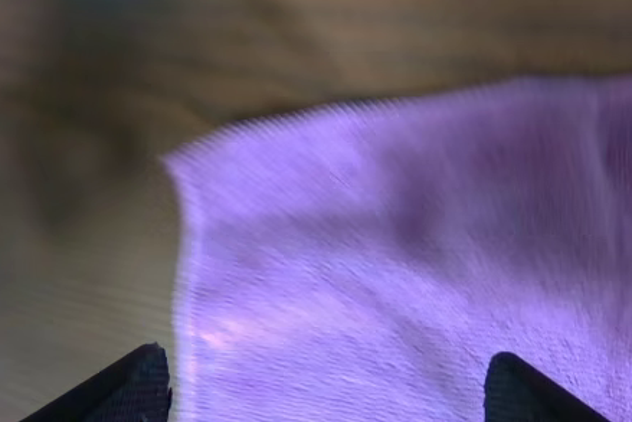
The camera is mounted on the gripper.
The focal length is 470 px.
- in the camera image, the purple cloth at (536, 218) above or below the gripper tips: above
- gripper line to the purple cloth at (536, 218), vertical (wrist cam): 0.3 inches up
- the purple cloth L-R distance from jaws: 2.7 inches right
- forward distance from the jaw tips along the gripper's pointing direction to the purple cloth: 2.6 inches
